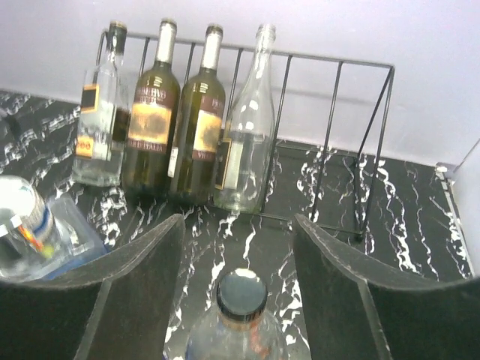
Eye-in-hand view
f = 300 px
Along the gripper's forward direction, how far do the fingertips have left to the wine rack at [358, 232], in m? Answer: Approximately 0.175 m.
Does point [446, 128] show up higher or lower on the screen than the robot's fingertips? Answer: Higher.
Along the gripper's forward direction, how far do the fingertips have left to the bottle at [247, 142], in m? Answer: Approximately 0.258 m.
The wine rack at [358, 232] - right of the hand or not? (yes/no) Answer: Yes.
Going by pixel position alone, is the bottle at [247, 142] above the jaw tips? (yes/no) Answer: Yes.
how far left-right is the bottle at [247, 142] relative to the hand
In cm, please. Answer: 1.2 cm right.
